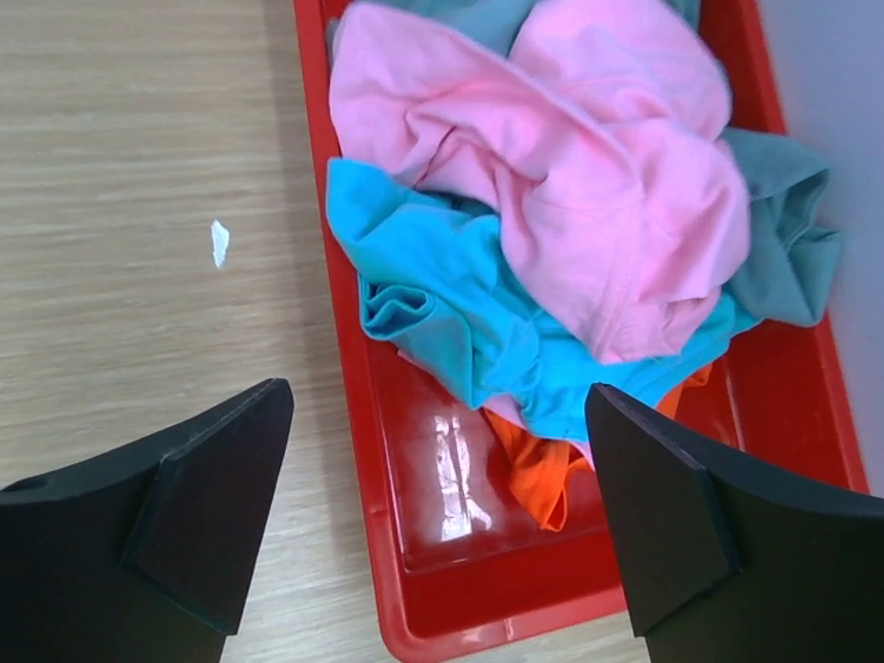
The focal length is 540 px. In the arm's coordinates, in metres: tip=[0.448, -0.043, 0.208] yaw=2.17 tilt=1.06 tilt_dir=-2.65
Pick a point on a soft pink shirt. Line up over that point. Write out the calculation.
Soft pink shirt: at (580, 180)
Where the gripper would land: (377, 412)
Error right in the picture ≈ 0.074 m
Error up in the picture ≈ 0.097 m
Picture right, in the arm's axes = (cos(yaw), sin(yaw)) = (cos(2.17), sin(2.17)) = (-0.564, 0.826)
Picture up, in the arm's axes = (-sin(yaw), cos(yaw)) = (-0.826, -0.564)
Move = error right · picture right + error up · picture up = 0.074 · (-0.564, 0.826) + 0.097 · (-0.826, -0.564) = (-0.122, 0.006) m
Target = tip + move = (0.448, -0.043) + (-0.122, 0.006) = (0.326, -0.037) m
Length of the move = √((-0.122)² + 0.006²) = 0.122 m
Already lined up (within 0.02 m)? 0.122 ≥ 0.02, so no
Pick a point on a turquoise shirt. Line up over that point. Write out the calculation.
Turquoise shirt: at (442, 290)
Where the gripper would land: (377, 412)
Error right in the picture ≈ 0.022 m
Error up in the picture ≈ 0.055 m
Picture right, in the arm's axes = (cos(yaw), sin(yaw)) = (cos(2.17), sin(2.17)) = (-0.564, 0.826)
Picture up, in the arm's axes = (-sin(yaw), cos(yaw)) = (-0.826, -0.564)
Move = error right · picture right + error up · picture up = 0.022 · (-0.564, 0.826) + 0.055 · (-0.826, -0.564) = (-0.058, -0.013) m
Target = tip + move = (0.448, -0.043) + (-0.058, -0.013) = (0.390, -0.056) m
Length of the move = √((-0.058)² + (-0.013)²) = 0.059 m
Already lined up (within 0.02 m)? 0.059 ≥ 0.02, so no
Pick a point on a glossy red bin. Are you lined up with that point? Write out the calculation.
Glossy red bin: at (415, 622)
Where the gripper would land: (377, 412)
Error right in the picture ≈ 0.016 m
Error up in the picture ≈ -0.102 m
Picture right, in the arm's axes = (cos(yaw), sin(yaw)) = (cos(2.17), sin(2.17)) = (-0.564, 0.826)
Picture up, in the arm's axes = (-sin(yaw), cos(yaw)) = (-0.826, -0.564)
Move = error right · picture right + error up · picture up = 0.016 · (-0.564, 0.826) + (-0.102) · (-0.826, -0.564) = (0.075, 0.071) m
Target = tip + move = (0.448, -0.043) + (0.075, 0.071) = (0.523, 0.028) m
Length of the move = √(0.075² + 0.071²) = 0.103 m
Lined up (within 0.02 m)? 0.103 ≥ 0.02, so no
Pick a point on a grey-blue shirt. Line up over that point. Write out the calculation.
Grey-blue shirt: at (788, 235)
Where the gripper would land: (377, 412)
Error right in the picture ≈ 0.233 m
Error up in the picture ≈ 0.105 m
Picture right, in the arm's axes = (cos(yaw), sin(yaw)) = (cos(2.17), sin(2.17)) = (-0.564, 0.826)
Picture up, in the arm's axes = (-sin(yaw), cos(yaw)) = (-0.826, -0.564)
Move = error right · picture right + error up · picture up = 0.233 · (-0.564, 0.826) + 0.105 · (-0.826, -0.564) = (-0.218, 0.133) m
Target = tip + move = (0.448, -0.043) + (-0.218, 0.133) = (0.230, 0.090) m
Length of the move = √((-0.218)² + 0.133²) = 0.255 m
Already lined up (within 0.02 m)? 0.255 ≥ 0.02, so no
